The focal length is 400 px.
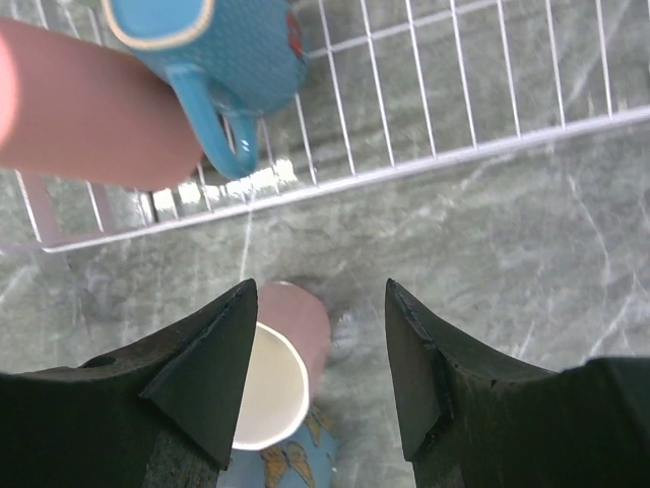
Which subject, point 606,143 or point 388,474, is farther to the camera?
point 388,474

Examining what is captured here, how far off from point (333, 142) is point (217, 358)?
9.14 inches

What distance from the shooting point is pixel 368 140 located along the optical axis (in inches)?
11.90

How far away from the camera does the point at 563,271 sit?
0.963ft

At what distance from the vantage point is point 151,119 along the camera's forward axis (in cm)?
21.6

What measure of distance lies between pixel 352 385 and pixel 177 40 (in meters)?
0.279

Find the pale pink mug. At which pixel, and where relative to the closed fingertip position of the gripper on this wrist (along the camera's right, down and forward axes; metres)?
(279, 377), offset (-0.031, 0.076, 0.127)

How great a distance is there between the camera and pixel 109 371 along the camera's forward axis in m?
0.069

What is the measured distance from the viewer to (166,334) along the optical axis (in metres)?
0.095

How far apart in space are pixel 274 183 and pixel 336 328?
0.129 metres

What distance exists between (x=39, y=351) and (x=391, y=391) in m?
0.342

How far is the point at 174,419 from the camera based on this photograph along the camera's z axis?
0.076 meters

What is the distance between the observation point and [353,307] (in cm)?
32.5

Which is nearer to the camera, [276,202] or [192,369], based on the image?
[192,369]

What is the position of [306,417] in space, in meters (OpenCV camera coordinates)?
(-0.021, 0.139, 0.316)

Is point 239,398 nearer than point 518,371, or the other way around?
point 518,371

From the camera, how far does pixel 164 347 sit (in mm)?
86

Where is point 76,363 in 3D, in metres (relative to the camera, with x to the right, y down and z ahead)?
(-0.247, 0.117, 0.381)
